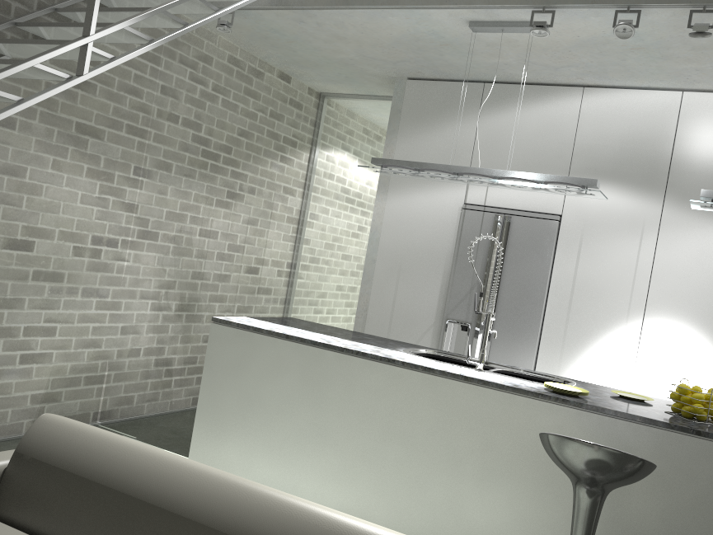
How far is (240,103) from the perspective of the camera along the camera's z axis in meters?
6.04

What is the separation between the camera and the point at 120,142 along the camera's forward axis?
4.97 metres

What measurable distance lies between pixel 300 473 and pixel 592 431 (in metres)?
1.59

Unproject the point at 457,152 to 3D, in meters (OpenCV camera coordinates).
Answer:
(0.79, -0.91, 5.75)

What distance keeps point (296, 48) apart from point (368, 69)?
0.63 metres

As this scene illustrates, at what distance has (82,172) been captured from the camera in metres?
4.72

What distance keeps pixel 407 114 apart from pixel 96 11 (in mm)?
2970

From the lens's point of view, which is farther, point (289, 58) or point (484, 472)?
point (289, 58)

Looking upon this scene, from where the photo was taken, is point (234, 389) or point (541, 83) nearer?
point (234, 389)

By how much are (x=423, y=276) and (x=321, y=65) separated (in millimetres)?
1956

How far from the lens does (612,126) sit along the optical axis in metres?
5.23

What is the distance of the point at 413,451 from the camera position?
12.2ft

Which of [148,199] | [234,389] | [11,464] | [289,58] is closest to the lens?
[11,464]

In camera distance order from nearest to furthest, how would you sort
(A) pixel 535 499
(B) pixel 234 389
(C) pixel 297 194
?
(A) pixel 535 499, (B) pixel 234 389, (C) pixel 297 194

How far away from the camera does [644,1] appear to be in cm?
375

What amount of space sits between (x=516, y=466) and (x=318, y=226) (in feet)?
12.9

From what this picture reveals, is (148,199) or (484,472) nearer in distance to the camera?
(484,472)

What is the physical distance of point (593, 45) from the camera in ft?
14.8

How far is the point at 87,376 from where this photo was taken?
16.5 ft

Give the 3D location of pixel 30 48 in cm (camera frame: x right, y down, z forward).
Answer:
(-167, -112, 375)

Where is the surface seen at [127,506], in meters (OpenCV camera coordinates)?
(-0.73, 0.76, 2.33)

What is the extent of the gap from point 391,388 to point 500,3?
222cm

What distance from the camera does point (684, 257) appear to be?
4961 mm
